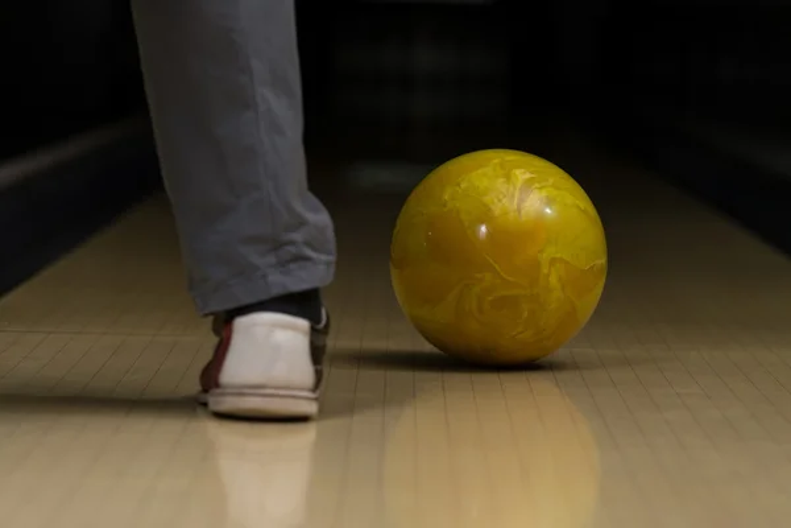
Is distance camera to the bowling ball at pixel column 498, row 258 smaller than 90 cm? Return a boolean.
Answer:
false
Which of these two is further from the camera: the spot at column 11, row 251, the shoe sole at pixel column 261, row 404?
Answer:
The spot at column 11, row 251.
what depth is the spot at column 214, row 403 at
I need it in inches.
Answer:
Roughly 76 in from the viewpoint.
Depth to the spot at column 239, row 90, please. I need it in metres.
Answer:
It's roughly 1.82 m from the lens.
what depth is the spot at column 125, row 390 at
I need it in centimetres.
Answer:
About 207 cm.
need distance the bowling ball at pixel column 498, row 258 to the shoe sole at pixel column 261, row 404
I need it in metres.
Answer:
0.34 m or so.
